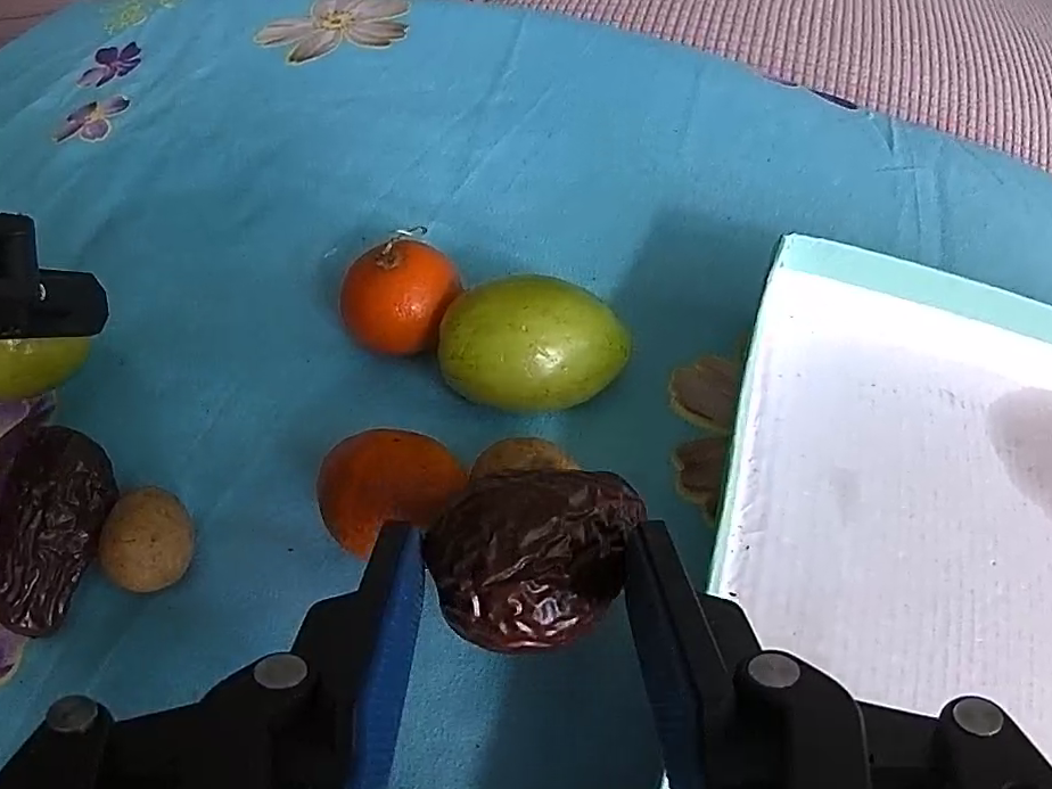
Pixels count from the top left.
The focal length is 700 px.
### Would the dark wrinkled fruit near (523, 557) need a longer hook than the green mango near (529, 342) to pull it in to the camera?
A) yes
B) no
B)

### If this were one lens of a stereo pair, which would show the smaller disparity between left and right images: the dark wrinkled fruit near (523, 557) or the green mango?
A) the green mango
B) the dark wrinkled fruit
A)

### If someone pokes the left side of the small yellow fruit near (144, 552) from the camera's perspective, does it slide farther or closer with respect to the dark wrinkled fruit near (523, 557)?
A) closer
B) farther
A)

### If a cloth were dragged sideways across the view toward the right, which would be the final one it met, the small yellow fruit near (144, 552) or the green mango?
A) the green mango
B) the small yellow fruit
A)

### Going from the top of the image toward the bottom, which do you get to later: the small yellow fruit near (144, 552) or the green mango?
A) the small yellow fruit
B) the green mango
A)

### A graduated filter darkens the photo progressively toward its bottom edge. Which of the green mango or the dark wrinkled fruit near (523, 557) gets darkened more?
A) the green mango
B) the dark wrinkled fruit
B)

